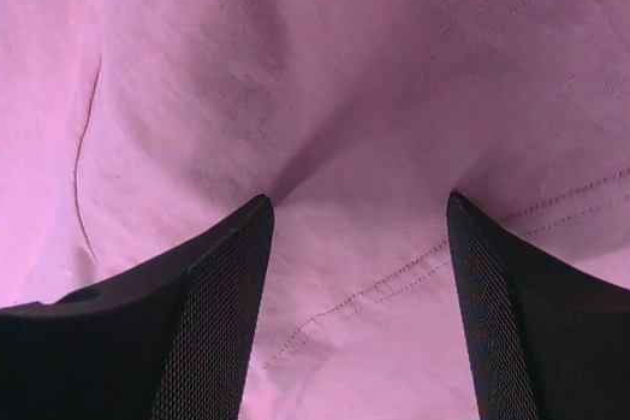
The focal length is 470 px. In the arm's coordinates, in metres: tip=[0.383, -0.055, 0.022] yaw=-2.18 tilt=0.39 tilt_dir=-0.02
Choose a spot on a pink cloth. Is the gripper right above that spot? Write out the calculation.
Pink cloth: at (344, 34)
Going straight down, the gripper lands at: (359, 198)
Gap right in the picture ≈ -0.003 m
Gap up in the picture ≈ 0.054 m
Picture right, in the arm's axes = (cos(yaw), sin(yaw)) = (cos(-2.18), sin(-2.18)) = (-0.572, -0.820)
Picture up, in the arm's axes = (-sin(yaw), cos(yaw)) = (0.820, -0.572)
Move = gap right × picture right + gap up × picture up = -0.003 × (-0.572, -0.820) + 0.054 × (0.820, -0.572) = (0.046, -0.028) m
Target = tip + move = (0.383, -0.055) + (0.046, -0.028) = (0.429, -0.083) m
Length of the move = √(0.046² + (-0.028)²) = 0.054 m
Lined up (within 0.02 m)? 0.054 ≥ 0.02, so no
